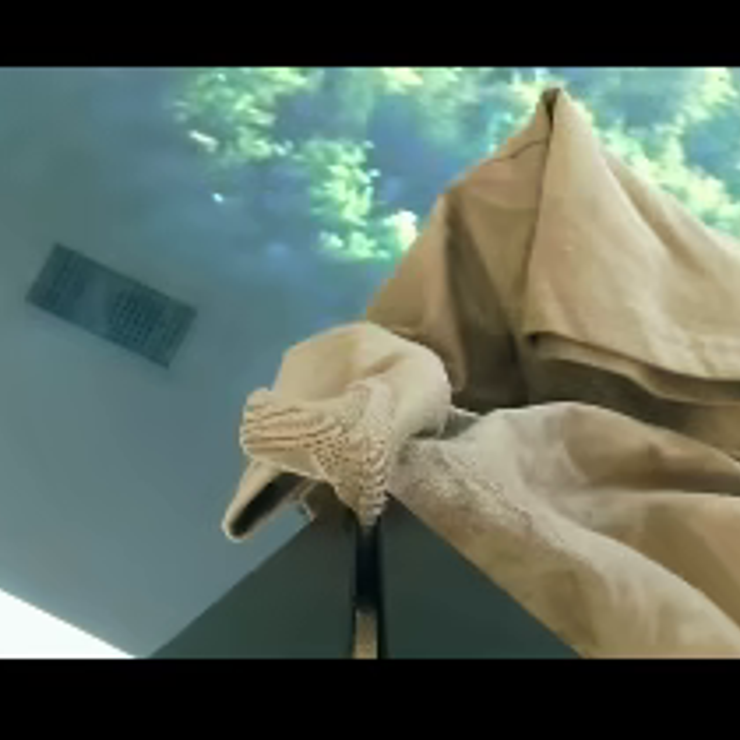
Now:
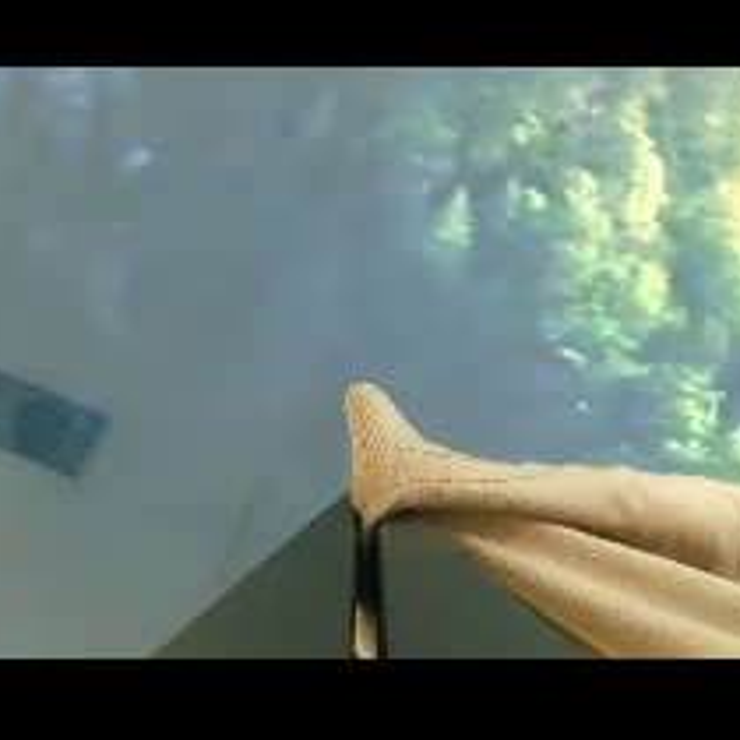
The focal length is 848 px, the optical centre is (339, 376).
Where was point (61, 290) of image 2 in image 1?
[151, 177]
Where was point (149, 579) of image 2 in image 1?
[239, 472]
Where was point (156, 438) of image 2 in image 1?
[247, 331]
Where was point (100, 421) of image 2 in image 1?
[191, 312]
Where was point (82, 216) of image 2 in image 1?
[172, 99]
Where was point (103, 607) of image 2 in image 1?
[194, 497]
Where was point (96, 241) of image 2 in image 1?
[187, 125]
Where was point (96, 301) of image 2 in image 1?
[187, 188]
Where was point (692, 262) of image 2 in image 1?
out of view
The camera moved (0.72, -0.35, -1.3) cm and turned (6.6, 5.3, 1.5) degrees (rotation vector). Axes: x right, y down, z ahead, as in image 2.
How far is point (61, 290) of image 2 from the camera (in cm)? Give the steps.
In image 1: (151, 177)
Lens distortion: small
With the camera's turn undone = (151, 177) rotated by (-6.6, -5.3, -1.5) degrees = (67, 280)
Shift in y = 280 − 290 = -10 px
Pixels from centre = 280 − 376 = -96 px
Depth = (focal length × move down − pixels from centre × move ahead) ÷ shift = (848 × (-0.35) − (-96) × (-1.3)) ÷ (-10) = (-296.8 − 124.8) ÷ (-10) = -421.6 ÷ (-10) = 42.2 cm
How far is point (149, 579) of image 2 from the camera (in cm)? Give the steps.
In image 1: (239, 472)
Lens distortion: small
With the camera's turn undone = (239, 472) rotated by (-6.6, -5.3, -1.5) degrees = (159, 579)
Shift in x = 159 − 149 = 10 px
Pixels from centre = 159 − 339 = -180 px
Depth = (focal length × move right − pixels from centre × move ahead) ÷ shift = (848 × 0.72 − (-180) × (-1.3)) ÷ 10 = (610.56 − 234) ÷ 10 = 376.56 ÷ 10 = 37.7 cm
